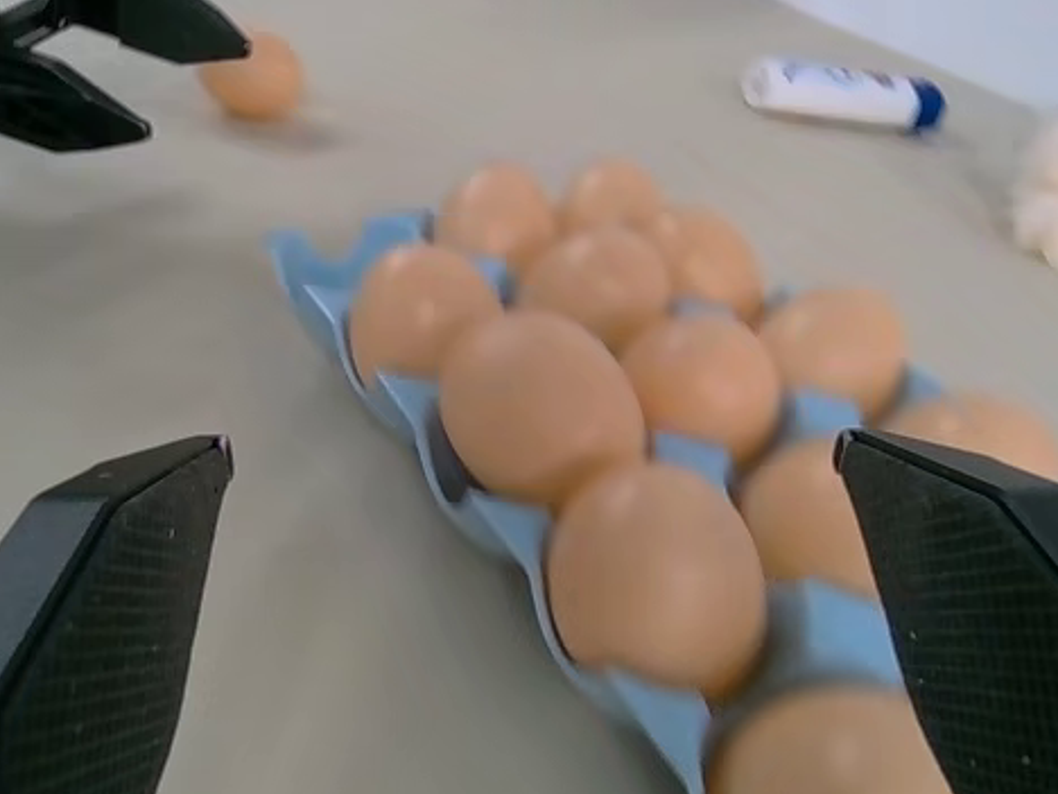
the tan egg at (654, 575) physical width: 4 cm
distance from camera to the egg carton: 17 cm
